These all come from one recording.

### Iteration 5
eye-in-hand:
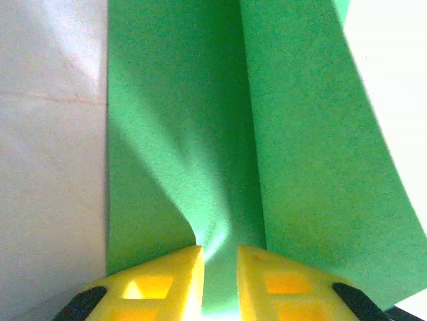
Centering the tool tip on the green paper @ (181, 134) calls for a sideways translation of 1 centimetre left.
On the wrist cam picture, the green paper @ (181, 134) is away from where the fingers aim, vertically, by 5 centimetres up.

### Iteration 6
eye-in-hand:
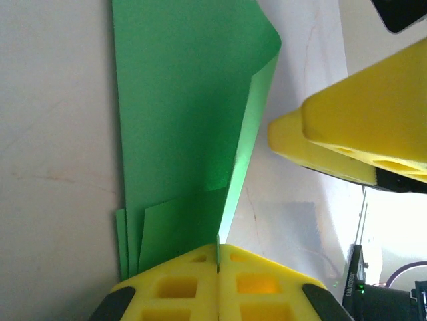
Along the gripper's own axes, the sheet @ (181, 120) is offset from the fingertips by 1 centimetre left, 4 centimetres up and 2 centimetres forward.
